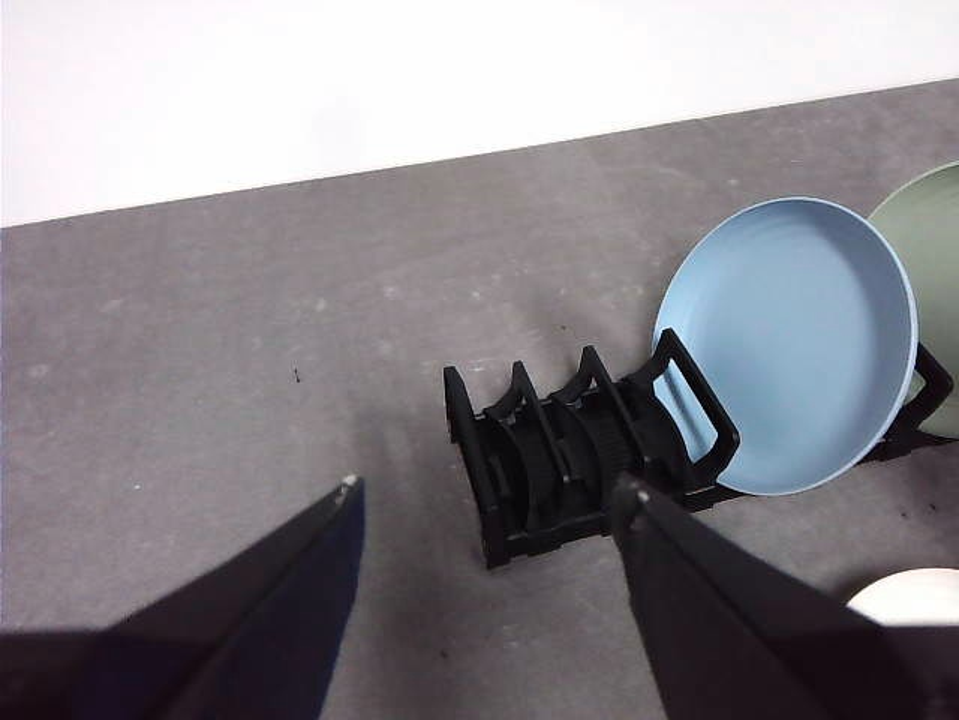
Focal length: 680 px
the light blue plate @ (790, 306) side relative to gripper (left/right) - right
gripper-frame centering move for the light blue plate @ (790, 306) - 21 centimetres to the right / 6 centimetres down
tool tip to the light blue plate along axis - 34 centimetres
